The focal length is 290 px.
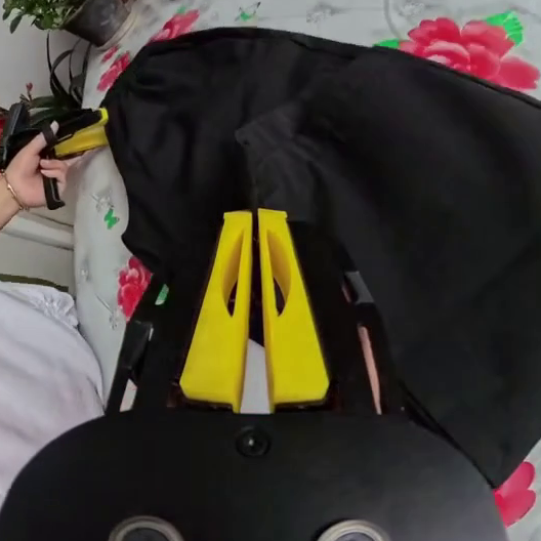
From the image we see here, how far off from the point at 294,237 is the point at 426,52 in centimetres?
26.0

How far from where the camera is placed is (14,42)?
25.58 inches

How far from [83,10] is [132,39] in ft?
0.67

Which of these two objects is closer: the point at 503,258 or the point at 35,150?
the point at 503,258

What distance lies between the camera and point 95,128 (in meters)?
0.37

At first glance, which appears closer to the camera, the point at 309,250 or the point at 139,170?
the point at 309,250

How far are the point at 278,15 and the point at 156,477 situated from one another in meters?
0.48

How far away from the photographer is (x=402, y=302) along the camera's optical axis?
0.19 metres

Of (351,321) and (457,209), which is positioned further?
(457,209)

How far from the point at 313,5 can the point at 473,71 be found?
0.794 ft

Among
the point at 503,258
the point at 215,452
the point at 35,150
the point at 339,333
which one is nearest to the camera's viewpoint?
the point at 215,452

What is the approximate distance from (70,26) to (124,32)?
0.17m

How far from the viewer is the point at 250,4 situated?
347mm

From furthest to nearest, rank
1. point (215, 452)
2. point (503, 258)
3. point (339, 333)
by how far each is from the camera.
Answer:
point (503, 258) > point (339, 333) > point (215, 452)

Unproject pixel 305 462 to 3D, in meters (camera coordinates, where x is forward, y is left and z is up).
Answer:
(0.047, -0.007, -0.035)

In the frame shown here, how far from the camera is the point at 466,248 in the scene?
0.564 ft

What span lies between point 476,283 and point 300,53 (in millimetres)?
280

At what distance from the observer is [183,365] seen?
2.68 inches

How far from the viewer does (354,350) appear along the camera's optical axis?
7.3cm

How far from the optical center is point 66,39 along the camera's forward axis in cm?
73.9

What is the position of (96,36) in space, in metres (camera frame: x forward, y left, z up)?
(0.584, 0.522, 0.691)

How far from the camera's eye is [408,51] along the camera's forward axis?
0.706 feet

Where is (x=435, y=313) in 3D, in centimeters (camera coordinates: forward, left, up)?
(17.8, -11.0, -3.1)
